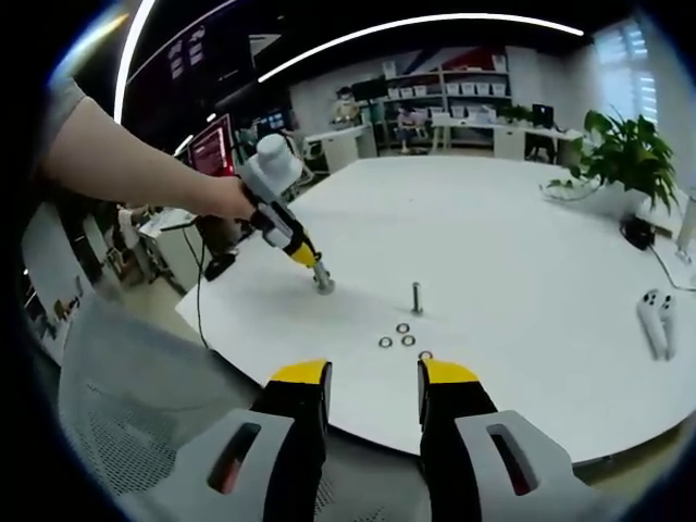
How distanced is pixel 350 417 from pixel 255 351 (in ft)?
0.644

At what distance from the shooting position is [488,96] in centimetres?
340.3

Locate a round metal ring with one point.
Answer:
[385,342]

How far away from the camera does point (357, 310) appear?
36.4 centimetres

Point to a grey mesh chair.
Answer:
(131,424)

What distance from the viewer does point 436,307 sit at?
0.336 metres

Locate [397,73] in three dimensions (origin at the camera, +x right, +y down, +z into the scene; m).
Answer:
(0.730, -4.390, 4.045)

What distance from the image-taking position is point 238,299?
0.444m

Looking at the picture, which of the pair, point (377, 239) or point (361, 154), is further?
point (361, 154)

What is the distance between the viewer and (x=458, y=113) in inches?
157.95

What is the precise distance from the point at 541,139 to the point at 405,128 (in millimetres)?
2535

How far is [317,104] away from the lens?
5059mm

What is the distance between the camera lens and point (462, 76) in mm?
3412

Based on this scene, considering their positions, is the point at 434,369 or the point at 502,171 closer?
the point at 434,369

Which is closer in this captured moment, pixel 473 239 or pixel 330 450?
pixel 330 450

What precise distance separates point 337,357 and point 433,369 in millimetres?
232

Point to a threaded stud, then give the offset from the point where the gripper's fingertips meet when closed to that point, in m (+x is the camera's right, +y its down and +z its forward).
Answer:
(415, 296), offset (0.058, -0.006, 0.185)

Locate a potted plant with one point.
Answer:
(625,147)

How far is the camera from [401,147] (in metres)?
4.439

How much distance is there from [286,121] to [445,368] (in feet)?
21.177

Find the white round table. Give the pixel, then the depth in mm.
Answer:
(522, 250), 390 mm

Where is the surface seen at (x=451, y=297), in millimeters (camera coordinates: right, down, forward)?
(135, 58, 344)
